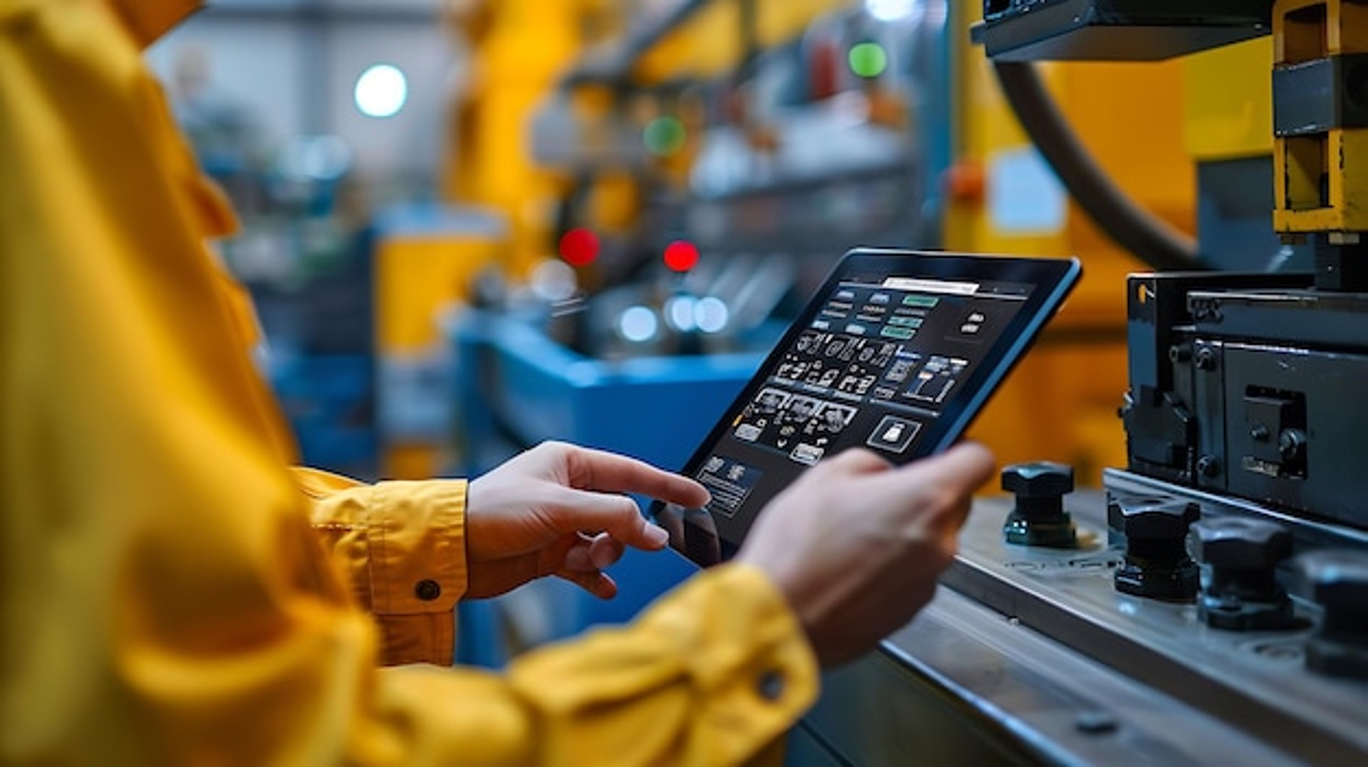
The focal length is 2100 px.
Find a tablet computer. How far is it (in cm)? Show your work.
Position in the image: (868, 376)
Endpoints: (658, 521), (1074, 258)
Size in pixels = √((1074 - 658)² + (521 - 258)²) = 492 px
Physical size ≈ 23.5 cm
Distance from the camera = focal length × physical size / size in pixels = 2100 × 23.5 / 492 = 100.3 cm
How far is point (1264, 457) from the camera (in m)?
0.965
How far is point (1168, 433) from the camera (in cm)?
102.9
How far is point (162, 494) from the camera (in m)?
0.736
